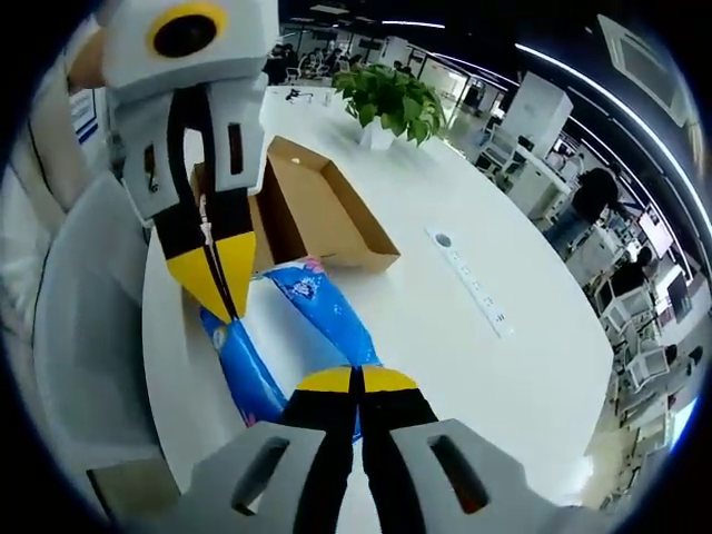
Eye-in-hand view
Relative to the camera, the spot at pixel (x=526, y=109) sits at a depth of 3222 millimetres.
A string stretched from the spot at pixel (x=305, y=102) to the spot at pixel (x=523, y=315) would measure 1300 millimetres.
distance from the spot at pixel (x=526, y=109) to the spot at pixel (x=490, y=154) is roughly 2625 millimetres
The z-distance from the camera to the spot at pixel (x=335, y=108) is 1022 millimetres.
The photo places the spot at pixel (x=523, y=315) at a depth of 418 millimetres.
The spot at pixel (x=169, y=253) sits 82 millimetres from the camera.
